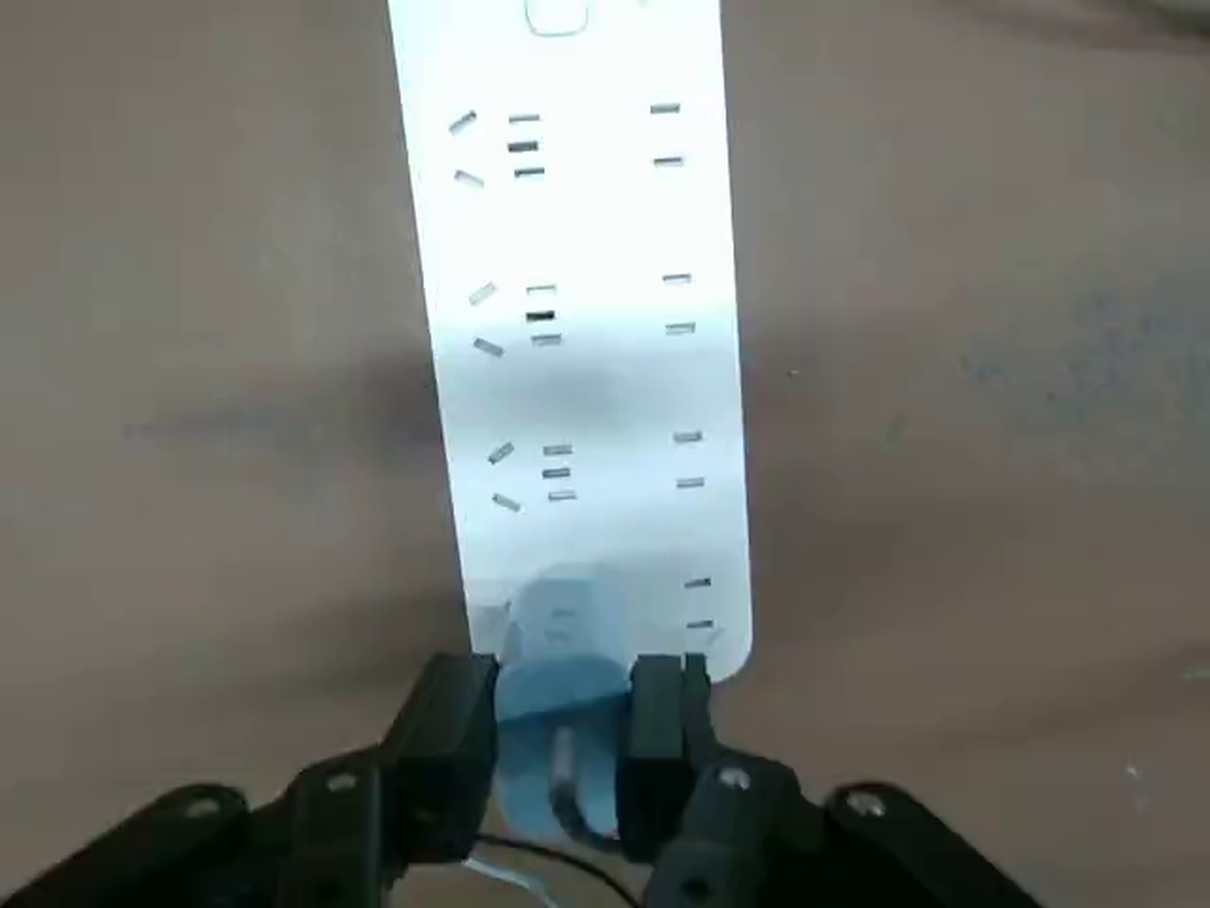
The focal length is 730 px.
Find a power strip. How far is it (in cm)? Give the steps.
Position in the image: (564, 122)
Edge pixels: (433, 346), (737, 328)
Span in pixels = sqrt((737 - 433)**2 + (346 - 328)**2) = 305 px
Physical span ~ 8.0 cm
Depth = focal length * physical span / span in pixels = 730 * 8.0 / 305 = 19.1 cm
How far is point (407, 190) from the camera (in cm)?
19.9
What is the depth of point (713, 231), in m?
0.190
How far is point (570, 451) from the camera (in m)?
0.197
